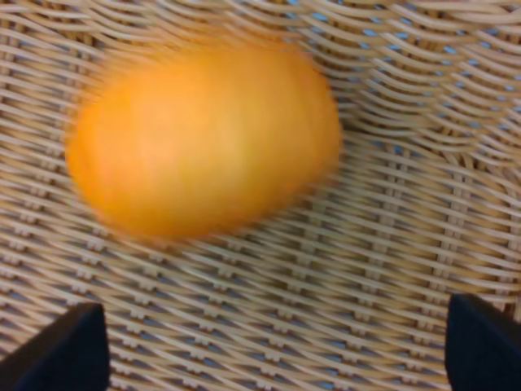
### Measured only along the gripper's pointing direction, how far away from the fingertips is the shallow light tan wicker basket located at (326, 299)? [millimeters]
53 millimeters

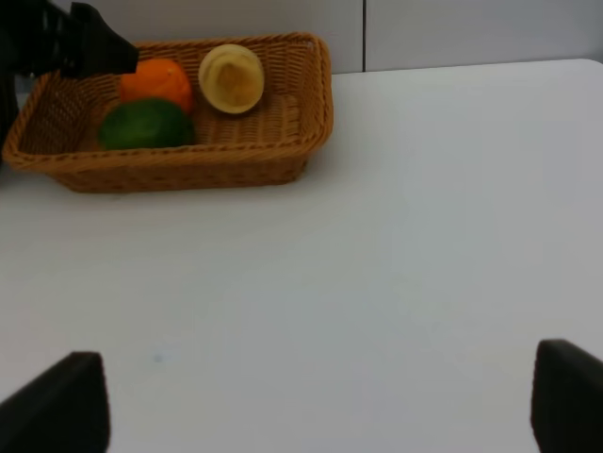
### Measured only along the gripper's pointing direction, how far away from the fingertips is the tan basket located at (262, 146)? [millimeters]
370 millimeters

